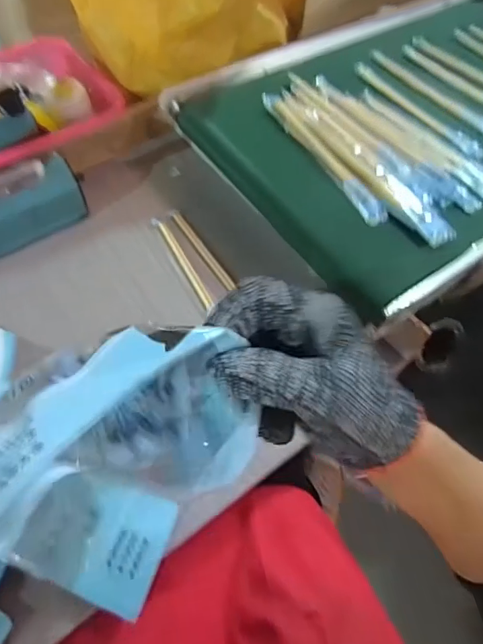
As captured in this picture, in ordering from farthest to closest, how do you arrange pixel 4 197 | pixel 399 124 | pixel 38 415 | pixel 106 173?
pixel 106 173 → pixel 399 124 → pixel 4 197 → pixel 38 415

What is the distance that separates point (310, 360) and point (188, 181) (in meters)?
0.504

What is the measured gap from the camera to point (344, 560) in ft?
1.750

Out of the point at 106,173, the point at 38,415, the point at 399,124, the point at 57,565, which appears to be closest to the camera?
the point at 38,415

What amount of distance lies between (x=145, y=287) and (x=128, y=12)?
0.380 m

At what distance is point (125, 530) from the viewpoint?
43.8 cm

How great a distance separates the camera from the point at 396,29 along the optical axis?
2.326ft

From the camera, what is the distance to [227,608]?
499 mm

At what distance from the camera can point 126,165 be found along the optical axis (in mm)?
678

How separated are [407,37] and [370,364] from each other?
69.8cm

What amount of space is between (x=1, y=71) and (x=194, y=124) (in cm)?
32.4

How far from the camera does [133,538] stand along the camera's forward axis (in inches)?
17.15

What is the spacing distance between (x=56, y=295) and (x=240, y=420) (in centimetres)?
43.7

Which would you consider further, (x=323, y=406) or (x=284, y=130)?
(x=284, y=130)

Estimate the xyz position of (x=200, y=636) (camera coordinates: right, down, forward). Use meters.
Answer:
(-0.042, 0.302, 0.484)

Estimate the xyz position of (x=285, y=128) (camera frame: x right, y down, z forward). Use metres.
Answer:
(0.055, -0.248, 0.566)

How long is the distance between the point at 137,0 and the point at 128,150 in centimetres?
20.8

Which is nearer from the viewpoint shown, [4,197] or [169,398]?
[169,398]

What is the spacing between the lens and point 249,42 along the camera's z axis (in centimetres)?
65.1

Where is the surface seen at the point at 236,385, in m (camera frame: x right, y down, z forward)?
(-0.003, 0.029, 0.225)

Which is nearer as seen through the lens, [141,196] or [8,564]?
[8,564]

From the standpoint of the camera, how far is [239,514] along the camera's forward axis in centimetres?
53.6

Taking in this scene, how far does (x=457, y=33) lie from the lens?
71.2 centimetres
